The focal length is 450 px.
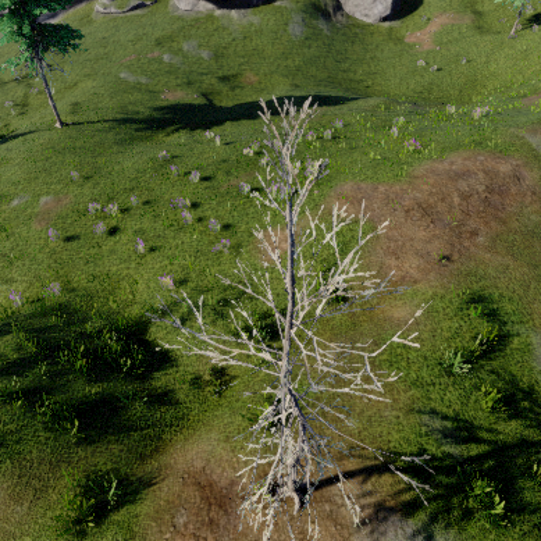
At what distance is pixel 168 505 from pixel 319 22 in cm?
4398

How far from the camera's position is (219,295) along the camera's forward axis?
51.0ft

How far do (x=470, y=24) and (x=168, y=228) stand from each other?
1497 inches

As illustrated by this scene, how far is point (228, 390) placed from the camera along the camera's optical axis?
13.3 m

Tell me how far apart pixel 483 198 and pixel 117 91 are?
87.3 ft

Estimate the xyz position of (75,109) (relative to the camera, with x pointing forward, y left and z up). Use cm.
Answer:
(2932, 1399, 1160)

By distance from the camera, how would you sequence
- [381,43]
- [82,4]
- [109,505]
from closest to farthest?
[109,505] < [381,43] < [82,4]

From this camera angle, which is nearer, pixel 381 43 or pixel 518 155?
pixel 518 155

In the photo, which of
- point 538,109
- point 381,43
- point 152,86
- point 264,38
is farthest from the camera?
point 381,43

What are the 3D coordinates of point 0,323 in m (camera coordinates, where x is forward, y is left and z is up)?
(14.39, 9.27, -1.80)

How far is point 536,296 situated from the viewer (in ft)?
46.8

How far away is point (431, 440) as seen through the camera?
10.9 meters

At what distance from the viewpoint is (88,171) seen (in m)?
22.3

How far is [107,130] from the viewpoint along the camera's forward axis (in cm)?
2674

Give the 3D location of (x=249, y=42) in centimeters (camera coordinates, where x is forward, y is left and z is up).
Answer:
(3913, 199, 2110)

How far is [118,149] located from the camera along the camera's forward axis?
24732mm

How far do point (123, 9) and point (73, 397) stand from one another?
45.2m

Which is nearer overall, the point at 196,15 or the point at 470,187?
the point at 470,187

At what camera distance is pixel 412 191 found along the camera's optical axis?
17.7 meters

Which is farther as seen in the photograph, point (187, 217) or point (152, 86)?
point (152, 86)

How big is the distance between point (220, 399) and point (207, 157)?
14.3m

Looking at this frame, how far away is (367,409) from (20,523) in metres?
8.22

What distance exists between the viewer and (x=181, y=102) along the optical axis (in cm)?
3136
